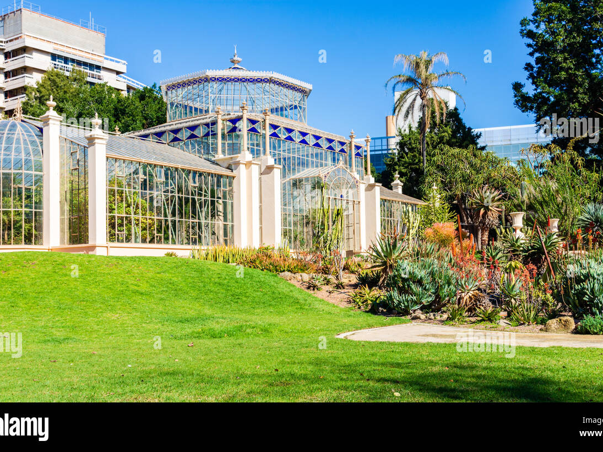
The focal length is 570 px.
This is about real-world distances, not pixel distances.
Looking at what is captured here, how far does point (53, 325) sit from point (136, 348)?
3.94 metres

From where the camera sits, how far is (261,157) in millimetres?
29162

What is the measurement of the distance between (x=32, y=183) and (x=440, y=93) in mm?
37242

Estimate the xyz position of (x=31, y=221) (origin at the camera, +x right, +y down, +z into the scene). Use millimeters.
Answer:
(-10756, -198, 23058)

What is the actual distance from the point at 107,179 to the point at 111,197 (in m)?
0.73

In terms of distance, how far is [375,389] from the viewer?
21.2 feet

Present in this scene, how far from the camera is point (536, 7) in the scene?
35.1m

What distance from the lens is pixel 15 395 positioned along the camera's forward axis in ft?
21.9

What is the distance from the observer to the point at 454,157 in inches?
1477

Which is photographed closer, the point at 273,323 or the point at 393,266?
the point at 273,323

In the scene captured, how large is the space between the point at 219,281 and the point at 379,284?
214 inches

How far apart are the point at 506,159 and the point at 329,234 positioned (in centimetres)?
1702

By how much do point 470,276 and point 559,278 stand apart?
2.70 metres

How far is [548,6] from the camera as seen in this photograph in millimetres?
34438

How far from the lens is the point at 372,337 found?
456 inches

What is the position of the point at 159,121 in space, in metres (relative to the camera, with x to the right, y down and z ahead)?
(-12.07, -8.94, 48.94)

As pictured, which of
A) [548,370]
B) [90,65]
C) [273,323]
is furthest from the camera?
[90,65]

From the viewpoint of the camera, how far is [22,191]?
906 inches

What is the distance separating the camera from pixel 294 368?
7.86 metres

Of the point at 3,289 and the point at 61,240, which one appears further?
the point at 61,240

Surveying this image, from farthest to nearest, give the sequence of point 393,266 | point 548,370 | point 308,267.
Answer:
point 308,267, point 393,266, point 548,370

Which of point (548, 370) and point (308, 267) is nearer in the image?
point (548, 370)

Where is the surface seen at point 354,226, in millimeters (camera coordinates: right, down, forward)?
(3017, 32, 32189)
